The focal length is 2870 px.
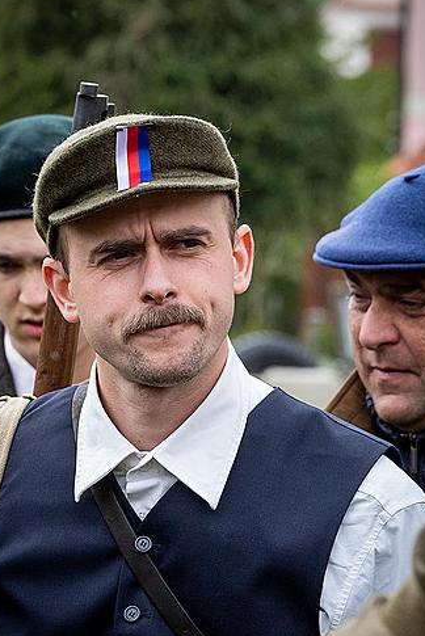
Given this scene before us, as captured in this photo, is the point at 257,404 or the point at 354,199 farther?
the point at 354,199

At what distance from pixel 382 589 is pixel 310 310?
56543 mm

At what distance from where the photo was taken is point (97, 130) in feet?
18.8

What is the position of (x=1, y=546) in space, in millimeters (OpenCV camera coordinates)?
(-424, 459, 5775)

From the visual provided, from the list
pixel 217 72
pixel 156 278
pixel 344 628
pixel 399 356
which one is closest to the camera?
pixel 344 628

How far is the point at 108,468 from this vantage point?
575 centimetres

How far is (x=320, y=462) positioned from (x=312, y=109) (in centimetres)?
3520

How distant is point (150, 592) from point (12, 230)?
320 cm

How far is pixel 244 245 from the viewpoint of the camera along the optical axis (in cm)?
616

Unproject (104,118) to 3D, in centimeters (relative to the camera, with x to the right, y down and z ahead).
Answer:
(-25, -47, 672)

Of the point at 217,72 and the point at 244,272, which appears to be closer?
the point at 244,272

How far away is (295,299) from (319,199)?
54.3 feet

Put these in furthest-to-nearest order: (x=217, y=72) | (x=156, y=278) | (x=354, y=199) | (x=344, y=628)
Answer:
(x=354, y=199) > (x=217, y=72) > (x=156, y=278) > (x=344, y=628)

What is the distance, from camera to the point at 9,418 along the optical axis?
621cm

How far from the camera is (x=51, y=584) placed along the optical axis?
5611mm

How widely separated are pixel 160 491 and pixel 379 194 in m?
1.66

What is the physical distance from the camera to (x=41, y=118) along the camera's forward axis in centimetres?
855

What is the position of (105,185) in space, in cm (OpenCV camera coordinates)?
(-21, -26, 569)

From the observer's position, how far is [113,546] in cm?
558

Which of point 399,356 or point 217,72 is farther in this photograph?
point 217,72

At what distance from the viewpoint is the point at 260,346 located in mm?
24015

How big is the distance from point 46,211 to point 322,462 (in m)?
0.83

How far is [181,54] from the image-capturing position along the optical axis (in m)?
39.9
